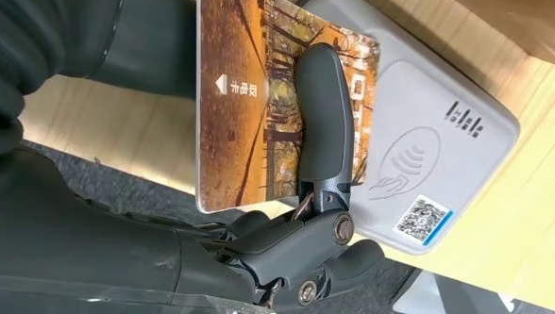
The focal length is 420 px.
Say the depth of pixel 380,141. about 0.201 m
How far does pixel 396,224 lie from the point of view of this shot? about 0.223 m
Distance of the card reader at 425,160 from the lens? about 0.211 m
